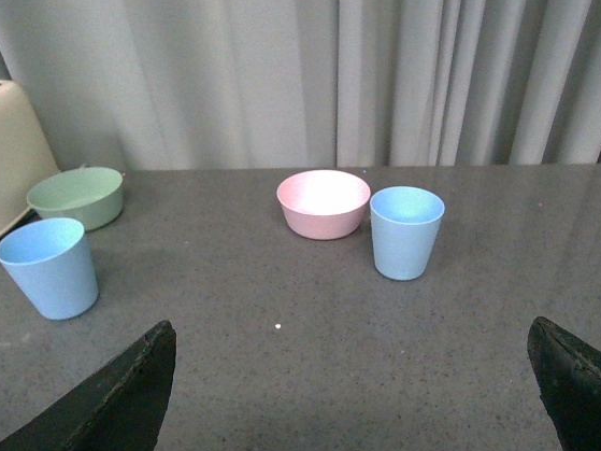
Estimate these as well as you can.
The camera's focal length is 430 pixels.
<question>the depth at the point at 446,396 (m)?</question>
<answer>~0.343 m</answer>
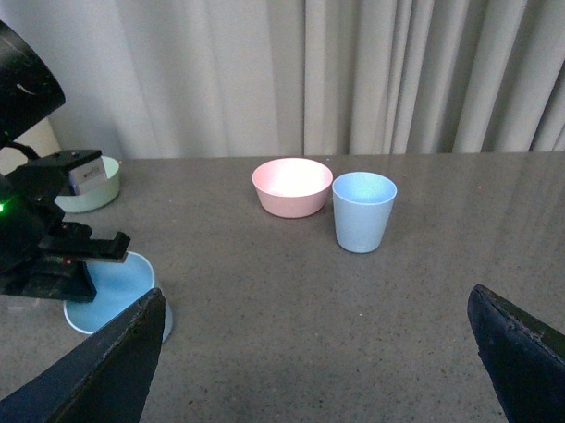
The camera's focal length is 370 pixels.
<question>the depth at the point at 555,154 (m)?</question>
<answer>~0.720 m</answer>
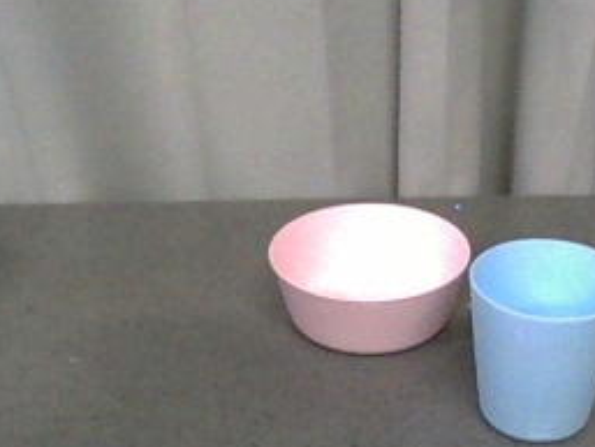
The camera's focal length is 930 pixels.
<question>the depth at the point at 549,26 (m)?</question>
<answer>~0.661 m</answer>
